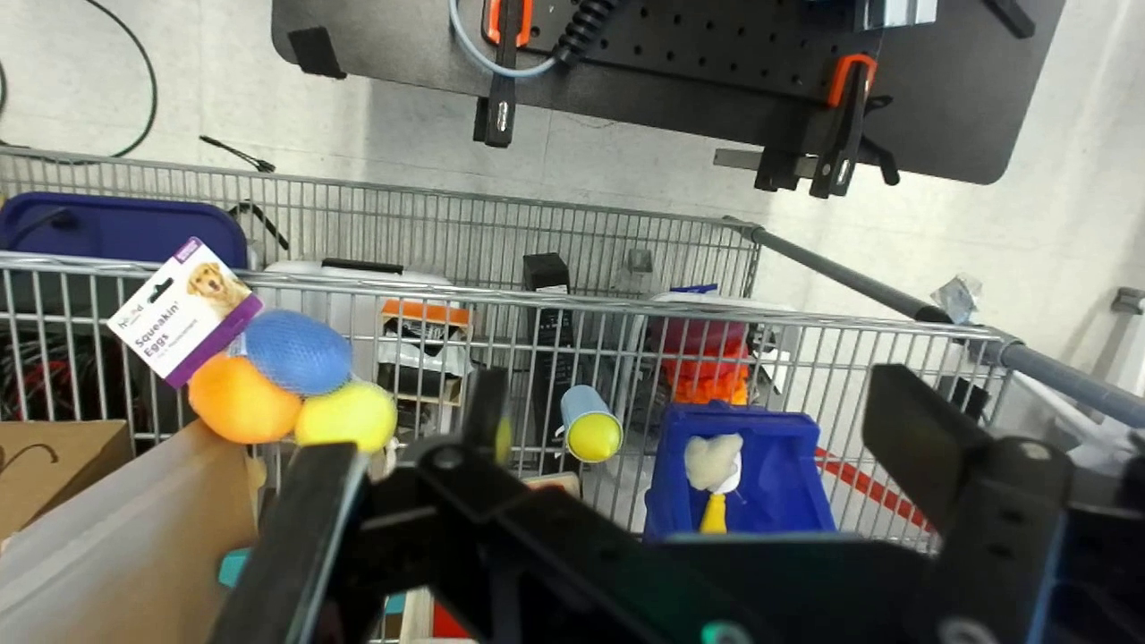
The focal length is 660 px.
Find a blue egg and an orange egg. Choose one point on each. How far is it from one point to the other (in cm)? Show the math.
Blue egg: pixel (296, 350), depth ~ 50.3 cm
Orange egg: pixel (240, 403), depth ~ 50.8 cm
Difference in the image plane ~ 6.2 cm
Depth difference = 50.8 - 50.3 = 0.5 cm
Straight-line distance = sqrt(difference in the image plane**2 + depth difference**2) = sqrt(6.2**2 + 0.5**2) = 6.2 cm
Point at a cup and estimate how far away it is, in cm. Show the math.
Location: (594, 435)
Opposite edges: (564, 427), (616, 419)
Span in the image = sqrt((616 - 564)**2 + (427 - 419)**2) = 53 px
Actual span ~ 4.5 cm
Depth = focal length * actual span / span in the image = 660 * 4.5 / 53 = 56.0 cm
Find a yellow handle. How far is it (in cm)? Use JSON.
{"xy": [717, 512], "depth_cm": 66.0}
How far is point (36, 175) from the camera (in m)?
1.097
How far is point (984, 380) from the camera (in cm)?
71.6
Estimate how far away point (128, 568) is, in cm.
46.3
